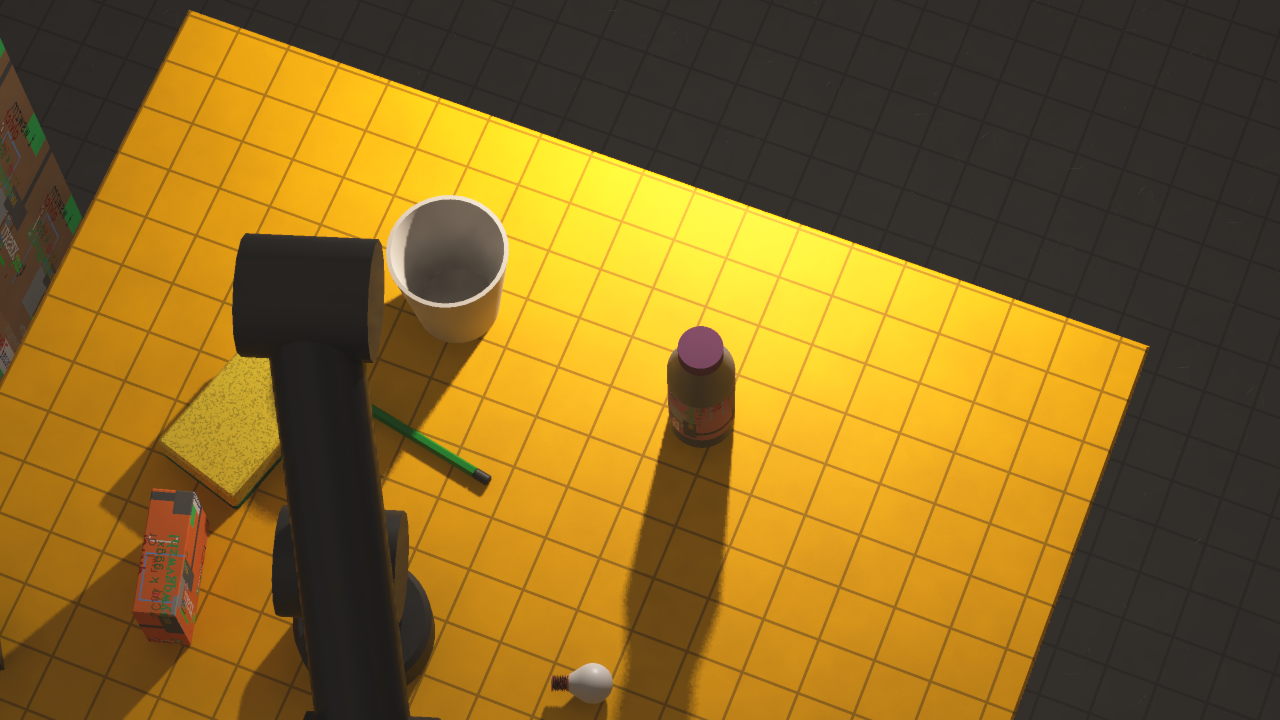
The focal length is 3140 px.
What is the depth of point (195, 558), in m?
2.105
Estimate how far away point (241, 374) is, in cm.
215.5
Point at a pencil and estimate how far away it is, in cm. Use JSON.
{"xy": [431, 445], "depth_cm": 215.6}
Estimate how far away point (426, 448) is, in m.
2.158
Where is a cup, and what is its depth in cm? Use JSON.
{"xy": [450, 265], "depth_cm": 220.3}
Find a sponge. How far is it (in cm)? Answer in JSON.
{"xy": [229, 432], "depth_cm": 214.0}
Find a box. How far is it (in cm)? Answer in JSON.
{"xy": [171, 567], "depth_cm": 206.4}
